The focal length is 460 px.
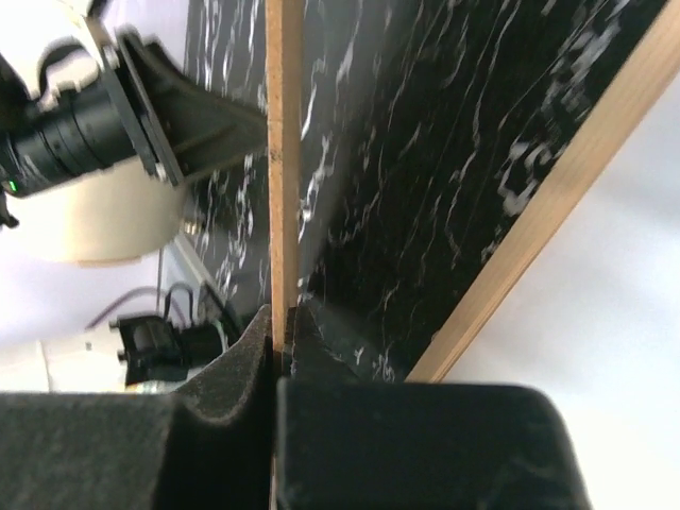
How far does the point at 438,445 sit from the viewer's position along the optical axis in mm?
31

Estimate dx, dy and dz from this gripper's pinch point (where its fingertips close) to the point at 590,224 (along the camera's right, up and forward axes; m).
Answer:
(0.145, 0.034, 0.093)

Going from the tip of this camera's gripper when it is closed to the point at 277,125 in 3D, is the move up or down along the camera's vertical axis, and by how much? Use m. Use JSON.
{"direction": "up", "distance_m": 0.047}

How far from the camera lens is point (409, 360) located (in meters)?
0.354

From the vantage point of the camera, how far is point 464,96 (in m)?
0.293

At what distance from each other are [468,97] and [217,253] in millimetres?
440

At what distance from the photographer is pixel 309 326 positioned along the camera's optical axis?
11.9 cm

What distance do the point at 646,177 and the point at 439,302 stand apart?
14.5cm

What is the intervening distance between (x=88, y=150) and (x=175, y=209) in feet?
1.056

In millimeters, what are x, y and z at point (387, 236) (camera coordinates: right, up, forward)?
(36, 14, 360)

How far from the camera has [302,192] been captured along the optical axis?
17.67 inches

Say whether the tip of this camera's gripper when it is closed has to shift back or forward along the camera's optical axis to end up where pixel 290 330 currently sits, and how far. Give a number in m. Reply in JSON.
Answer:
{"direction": "back", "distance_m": 0.033}

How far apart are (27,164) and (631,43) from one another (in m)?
0.359

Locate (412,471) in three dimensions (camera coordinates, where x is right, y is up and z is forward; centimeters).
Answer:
(0.5, -1.4, 3.0)

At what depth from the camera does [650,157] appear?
0.713 feet

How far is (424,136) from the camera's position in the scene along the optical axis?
321mm

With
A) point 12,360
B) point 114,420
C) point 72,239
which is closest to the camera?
point 114,420

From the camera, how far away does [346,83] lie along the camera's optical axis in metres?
0.379

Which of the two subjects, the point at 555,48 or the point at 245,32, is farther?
the point at 245,32

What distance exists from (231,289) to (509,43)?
0.457 meters

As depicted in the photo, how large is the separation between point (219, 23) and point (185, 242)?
0.343 meters

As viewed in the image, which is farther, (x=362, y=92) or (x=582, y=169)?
(x=362, y=92)

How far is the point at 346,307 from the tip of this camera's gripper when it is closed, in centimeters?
26.6

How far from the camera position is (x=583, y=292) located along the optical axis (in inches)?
9.74

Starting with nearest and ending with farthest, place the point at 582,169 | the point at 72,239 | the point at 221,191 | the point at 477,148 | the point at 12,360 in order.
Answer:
the point at 582,169 < the point at 477,148 < the point at 12,360 < the point at 72,239 < the point at 221,191

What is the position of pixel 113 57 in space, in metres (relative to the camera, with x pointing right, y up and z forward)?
(-0.144, 0.125, 0.282)

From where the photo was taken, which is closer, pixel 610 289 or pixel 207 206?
pixel 610 289
